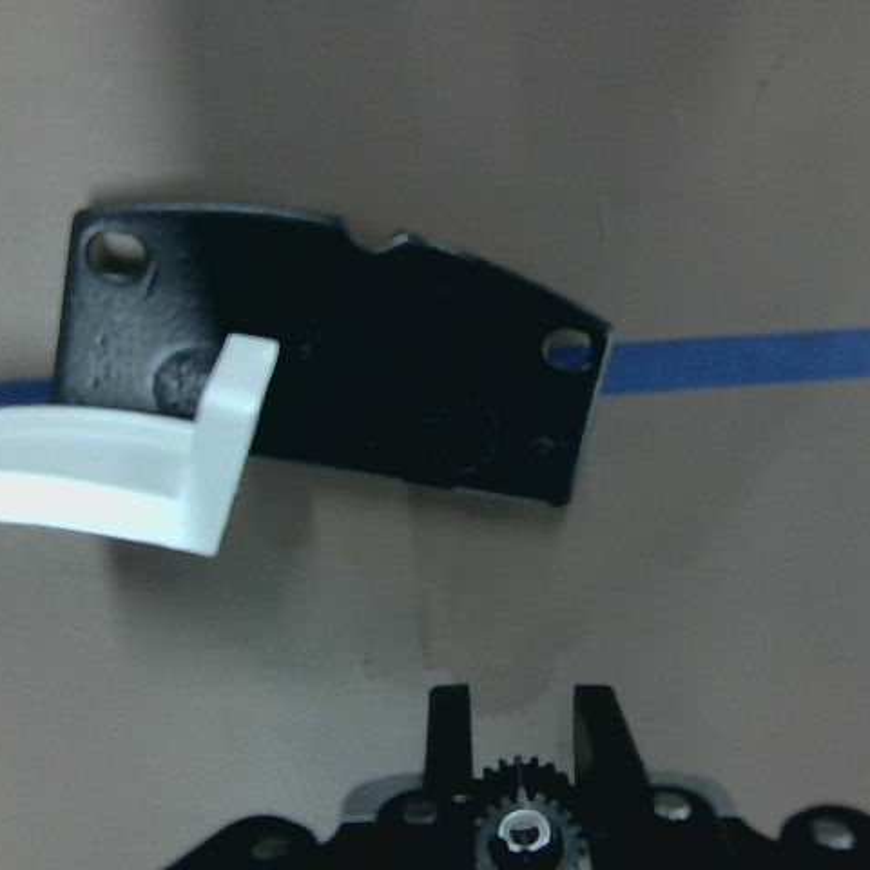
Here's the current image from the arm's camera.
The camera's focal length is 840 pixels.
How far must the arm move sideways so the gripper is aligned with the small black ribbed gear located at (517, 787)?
2 millimetres to the left.
